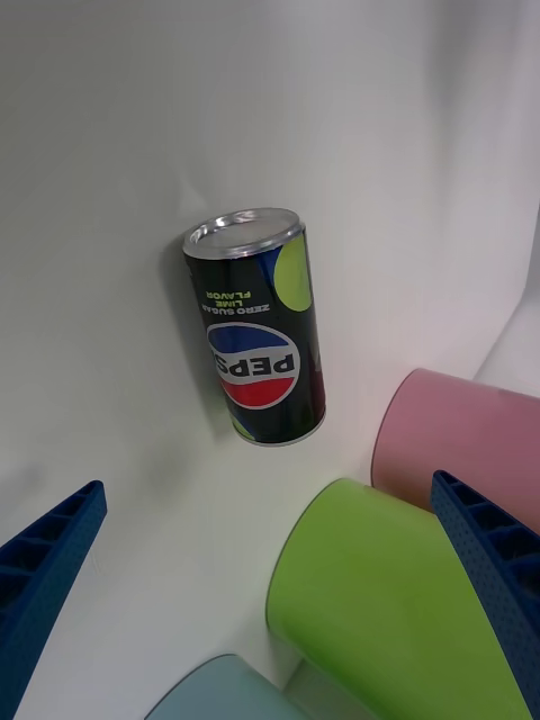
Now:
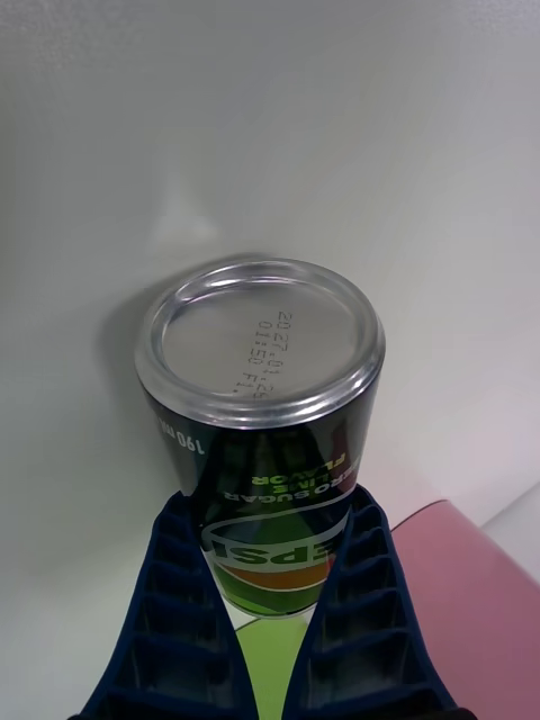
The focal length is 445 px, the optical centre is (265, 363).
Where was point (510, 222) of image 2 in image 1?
[367, 145]
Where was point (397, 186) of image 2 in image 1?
[299, 143]
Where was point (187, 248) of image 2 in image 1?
[219, 202]
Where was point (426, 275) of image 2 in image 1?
[334, 190]
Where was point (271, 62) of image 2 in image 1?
[228, 103]
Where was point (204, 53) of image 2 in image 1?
[203, 109]
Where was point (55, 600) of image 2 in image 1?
[208, 454]
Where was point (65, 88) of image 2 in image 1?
[162, 141]
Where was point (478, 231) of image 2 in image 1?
[351, 156]
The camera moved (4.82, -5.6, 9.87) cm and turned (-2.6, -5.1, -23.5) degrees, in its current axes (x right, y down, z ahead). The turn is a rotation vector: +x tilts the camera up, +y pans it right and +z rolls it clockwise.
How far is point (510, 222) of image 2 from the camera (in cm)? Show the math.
Same point in image 1: (367, 145)
Lens distortion: small
With the camera's turn undone = (367, 145) rotated by (2.6, 5.1, 23.5) degrees = (499, 183)
Disparity in y = 183 - 222 = -39 px
Pixels from centre = 183 - 363 = -180 px
Depth = (focal length × move down - pixels from centre × move ahead) / disparity = (445 × (-5.6) - (-180) × 9.87) / (-39) = (-2492 - (-1776.6)) / (-39) = -715.4 / (-39) = 18.3 cm
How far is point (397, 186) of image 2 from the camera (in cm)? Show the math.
Same point in image 1: (299, 143)
Lens distortion: small
With the camera's turn undone = (299, 143) rotated by (2.6, 5.1, 23.5) degrees = (433, 155)
Disparity in x = 433 - 397 = 36 px
Pixels from centre = 433 - 265 = 168 px
Depth = (focal length × move right - pixels from centre × move ahead) / disparity = (445 × 4.82 - 168 × 9.87) / 36 = (2144.9 - 1658.16) / 36 = 486.74 / 36 = 13.5 cm
